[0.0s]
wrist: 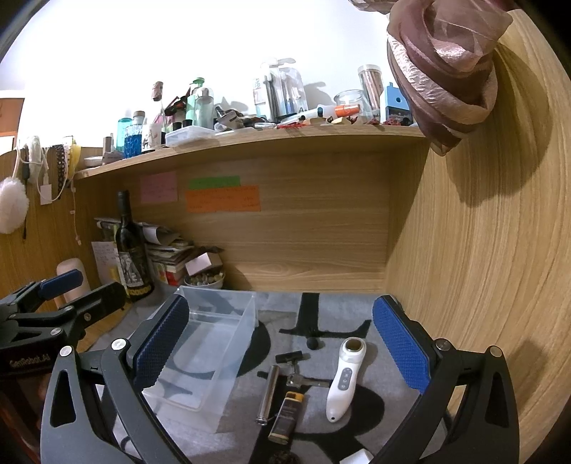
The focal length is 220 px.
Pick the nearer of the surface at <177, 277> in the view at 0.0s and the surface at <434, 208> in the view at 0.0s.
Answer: Closer: the surface at <434, 208> in the view at 0.0s
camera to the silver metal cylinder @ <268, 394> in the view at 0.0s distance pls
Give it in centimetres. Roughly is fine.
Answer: I'd estimate 24 centimeters.
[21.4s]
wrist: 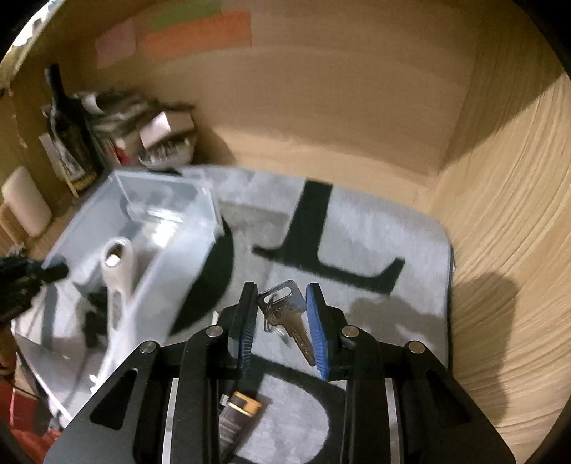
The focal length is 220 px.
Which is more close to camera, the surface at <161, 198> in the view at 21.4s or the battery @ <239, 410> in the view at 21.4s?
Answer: That would be the battery @ <239, 410> in the view at 21.4s.
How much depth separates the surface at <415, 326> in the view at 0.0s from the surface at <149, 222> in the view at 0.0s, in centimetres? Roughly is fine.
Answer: That's about 53 centimeters.
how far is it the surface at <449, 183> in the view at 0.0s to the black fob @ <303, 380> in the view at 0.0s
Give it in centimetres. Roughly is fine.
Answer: Approximately 34 centimeters.
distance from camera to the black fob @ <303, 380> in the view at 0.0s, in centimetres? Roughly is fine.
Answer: 27 centimeters, roughly.
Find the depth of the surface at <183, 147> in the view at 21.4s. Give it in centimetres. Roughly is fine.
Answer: About 32 centimeters.
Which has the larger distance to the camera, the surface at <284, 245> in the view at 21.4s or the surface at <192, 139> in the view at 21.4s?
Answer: The surface at <192, 139> in the view at 21.4s lies farther out.
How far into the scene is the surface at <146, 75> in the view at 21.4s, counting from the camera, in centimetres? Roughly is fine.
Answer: The depth is 28 centimeters.
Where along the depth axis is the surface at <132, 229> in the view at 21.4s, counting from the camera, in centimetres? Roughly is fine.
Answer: The camera is 26 centimeters from the surface at <132, 229> in the view at 21.4s.
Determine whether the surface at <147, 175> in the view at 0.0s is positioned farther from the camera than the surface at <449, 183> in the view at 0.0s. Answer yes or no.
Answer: yes
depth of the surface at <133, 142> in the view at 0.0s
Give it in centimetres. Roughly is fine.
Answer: Estimated at 36 centimeters.
